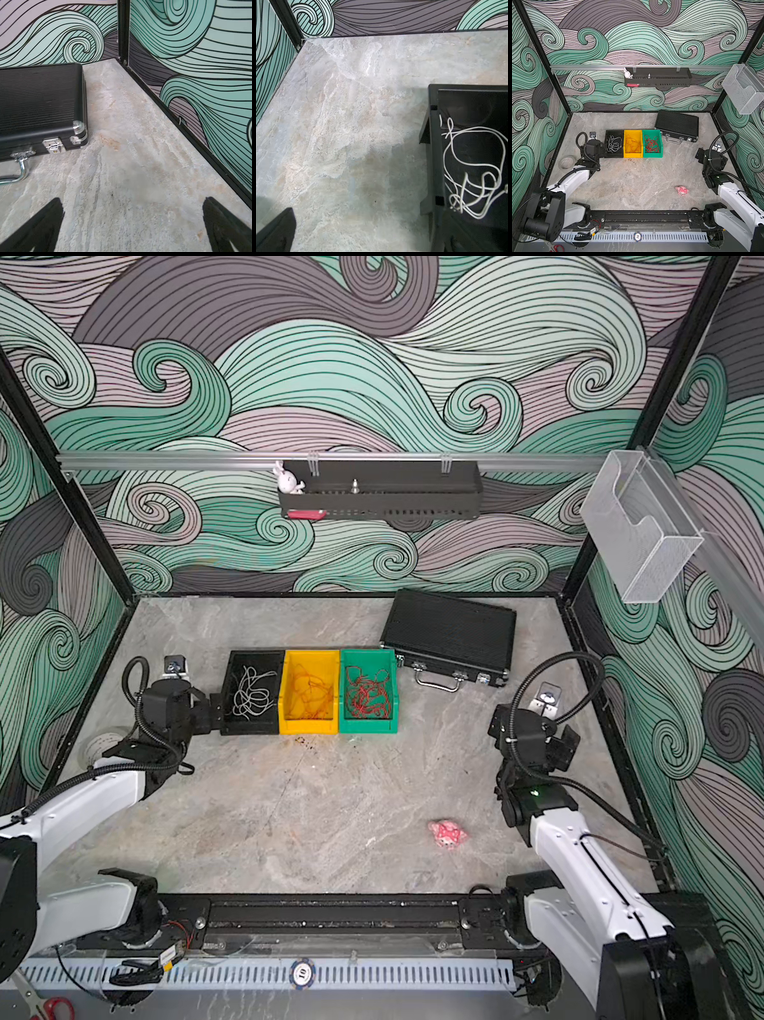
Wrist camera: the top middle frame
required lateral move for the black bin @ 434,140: right
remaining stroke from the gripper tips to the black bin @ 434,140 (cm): 6
